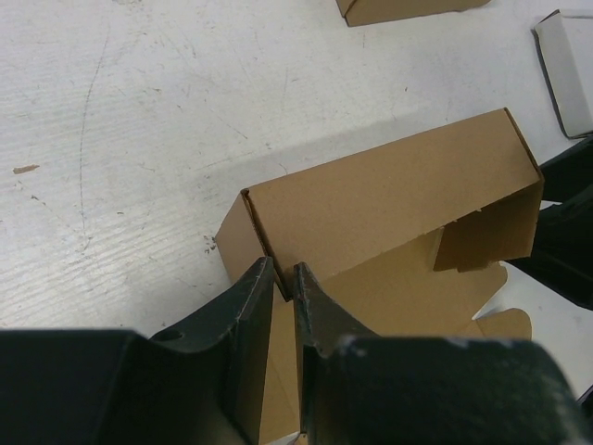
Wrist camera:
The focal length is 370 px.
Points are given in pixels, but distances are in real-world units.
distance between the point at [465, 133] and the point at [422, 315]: 14 cm
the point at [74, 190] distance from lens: 21 cm
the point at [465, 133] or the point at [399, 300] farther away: the point at [399, 300]
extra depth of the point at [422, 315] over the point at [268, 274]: 15 cm
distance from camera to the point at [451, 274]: 30 cm
